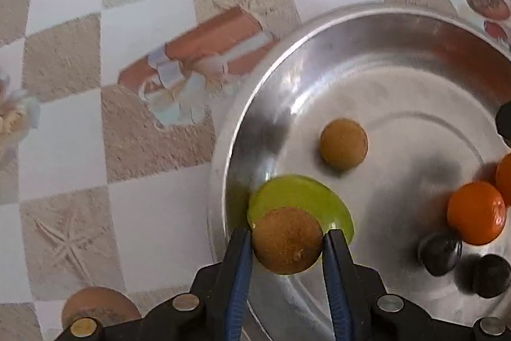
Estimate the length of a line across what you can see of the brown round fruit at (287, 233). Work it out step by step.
True size ≈ 2.5 cm
Edges: (287, 206), (287, 274)
Size in the image = 274 - 206 = 68 px
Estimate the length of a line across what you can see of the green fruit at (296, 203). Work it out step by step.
True size ≈ 4.7 cm
Edges: (250, 197), (349, 212)
Size in the image = sqrt((349 - 250)^2 + (212 - 197)^2) = 100 px
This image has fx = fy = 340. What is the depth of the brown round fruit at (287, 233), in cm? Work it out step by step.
Distance from the camera = focal length * true size / size in the image = 340 * 2.5 / 68 = 12.5 cm
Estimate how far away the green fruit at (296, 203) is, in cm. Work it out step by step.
Distance from the camera = focal length * true size / size in the image = 340 * 4.7 / 100 = 16.0 cm
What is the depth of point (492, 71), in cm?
19.9
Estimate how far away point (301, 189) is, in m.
0.152
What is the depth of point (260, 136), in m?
0.172
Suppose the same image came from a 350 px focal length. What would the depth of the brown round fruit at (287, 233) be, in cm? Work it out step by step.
Distance from the camera = focal length * true size / size in the image = 350 * 2.5 / 68 = 12.9 cm
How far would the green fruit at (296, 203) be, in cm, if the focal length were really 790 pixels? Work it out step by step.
Distance from the camera = focal length * true size / size in the image = 790 * 4.7 / 100 = 37.1 cm
